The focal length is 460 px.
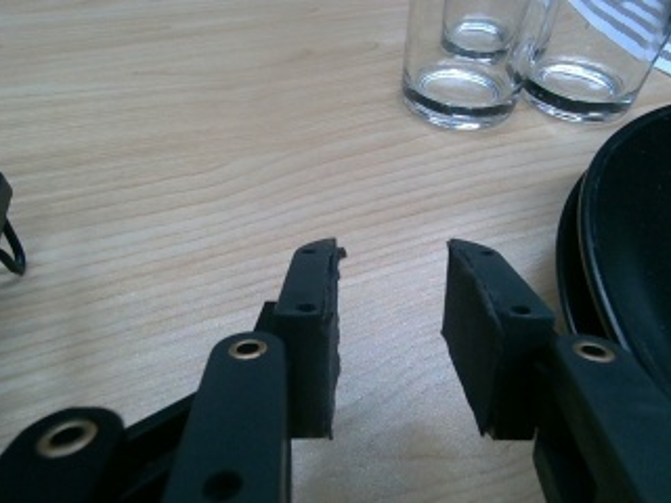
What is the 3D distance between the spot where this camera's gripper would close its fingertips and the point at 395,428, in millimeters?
39

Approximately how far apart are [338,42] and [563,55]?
13.1 cm

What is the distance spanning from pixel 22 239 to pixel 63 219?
0.01m

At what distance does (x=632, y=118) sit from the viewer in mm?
224

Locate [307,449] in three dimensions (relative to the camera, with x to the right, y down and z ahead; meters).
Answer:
(-0.007, 0.050, 0.115)

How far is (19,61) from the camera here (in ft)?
0.83

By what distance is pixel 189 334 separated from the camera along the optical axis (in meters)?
0.14

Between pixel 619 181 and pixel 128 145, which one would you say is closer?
pixel 619 181

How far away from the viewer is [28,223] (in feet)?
0.55

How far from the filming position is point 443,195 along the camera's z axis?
0.594ft

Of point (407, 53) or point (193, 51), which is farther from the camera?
point (193, 51)

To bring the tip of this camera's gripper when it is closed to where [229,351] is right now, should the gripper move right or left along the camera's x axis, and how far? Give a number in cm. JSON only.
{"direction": "left", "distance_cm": 2.9}

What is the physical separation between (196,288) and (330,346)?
8.5 centimetres

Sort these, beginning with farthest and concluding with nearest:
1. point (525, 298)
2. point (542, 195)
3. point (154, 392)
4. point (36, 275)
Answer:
point (542, 195), point (36, 275), point (154, 392), point (525, 298)

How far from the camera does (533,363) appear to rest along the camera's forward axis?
0.236ft

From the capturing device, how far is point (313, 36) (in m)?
0.28

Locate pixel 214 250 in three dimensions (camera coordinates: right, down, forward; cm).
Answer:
(-4.2, 0.0, 16.0)

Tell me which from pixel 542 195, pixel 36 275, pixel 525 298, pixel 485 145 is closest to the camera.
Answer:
pixel 525 298

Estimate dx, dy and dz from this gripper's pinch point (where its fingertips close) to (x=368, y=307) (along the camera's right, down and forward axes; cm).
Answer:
(-0.3, 1.0, 3.1)

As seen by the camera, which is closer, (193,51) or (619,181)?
(619,181)

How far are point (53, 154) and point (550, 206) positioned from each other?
208mm

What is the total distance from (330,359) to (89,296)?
104 millimetres

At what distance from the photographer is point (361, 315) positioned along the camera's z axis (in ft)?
0.47

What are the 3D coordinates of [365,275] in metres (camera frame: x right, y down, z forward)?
(0.010, 0.008, 0.153)

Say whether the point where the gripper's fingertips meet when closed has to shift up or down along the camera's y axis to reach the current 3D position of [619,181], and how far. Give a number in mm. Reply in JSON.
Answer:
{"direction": "up", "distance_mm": 29}

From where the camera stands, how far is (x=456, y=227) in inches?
6.67

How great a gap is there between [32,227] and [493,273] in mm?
162
